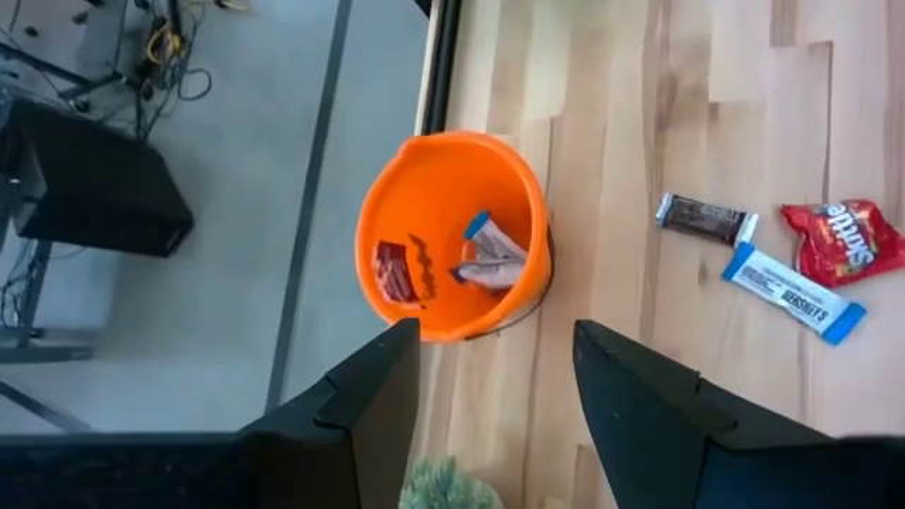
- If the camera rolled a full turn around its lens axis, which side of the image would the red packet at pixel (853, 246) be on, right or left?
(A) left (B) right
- (B) right
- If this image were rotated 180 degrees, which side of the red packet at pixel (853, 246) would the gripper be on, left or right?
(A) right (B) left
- (A) right
